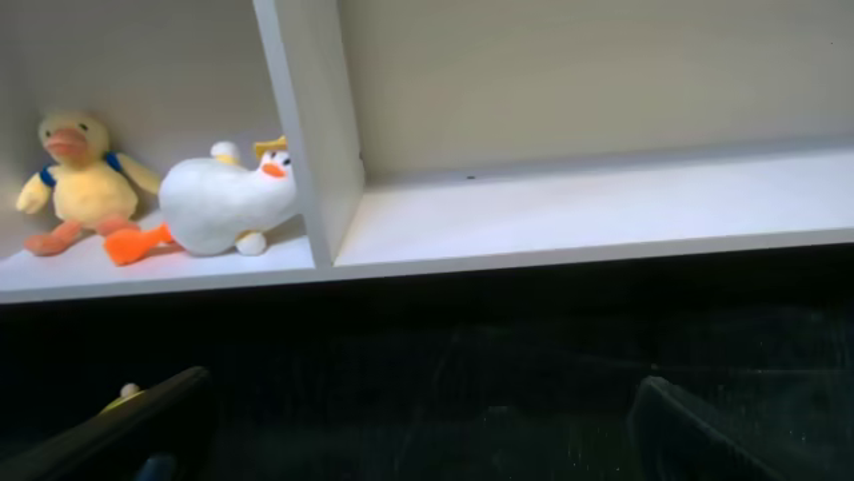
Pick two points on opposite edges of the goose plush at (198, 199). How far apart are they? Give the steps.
True size: about 7.5 cm
Endpoints: (195, 158), (203, 254)
Apparent size = sqrt((203 - 195)^2 + (254 - 158)^2) = 96 px
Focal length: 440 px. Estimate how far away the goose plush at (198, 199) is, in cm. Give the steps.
Distance from the camera = focal length * true size / apparent size = 440 * 7.5 / 96 = 34.4 cm
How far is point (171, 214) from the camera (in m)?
0.335
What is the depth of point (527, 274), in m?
0.397
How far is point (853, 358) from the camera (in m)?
0.302
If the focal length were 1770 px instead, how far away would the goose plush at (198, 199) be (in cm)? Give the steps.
Distance from the camera = focal length * true size / apparent size = 1770 * 7.5 / 96 = 138.3 cm
